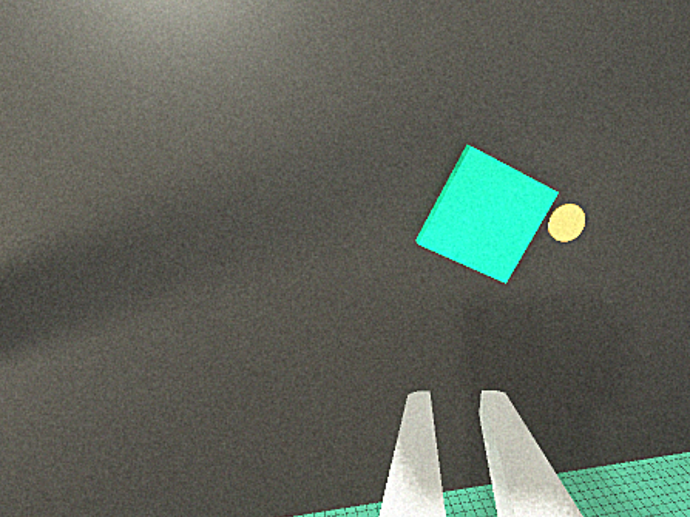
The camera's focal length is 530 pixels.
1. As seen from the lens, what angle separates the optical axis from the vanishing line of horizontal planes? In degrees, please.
69
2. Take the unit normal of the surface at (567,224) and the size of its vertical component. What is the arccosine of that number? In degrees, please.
0
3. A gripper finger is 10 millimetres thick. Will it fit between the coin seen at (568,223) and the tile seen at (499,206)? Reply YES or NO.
NO
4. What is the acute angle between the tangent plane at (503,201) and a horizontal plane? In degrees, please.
0
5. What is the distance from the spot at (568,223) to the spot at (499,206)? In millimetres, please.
50
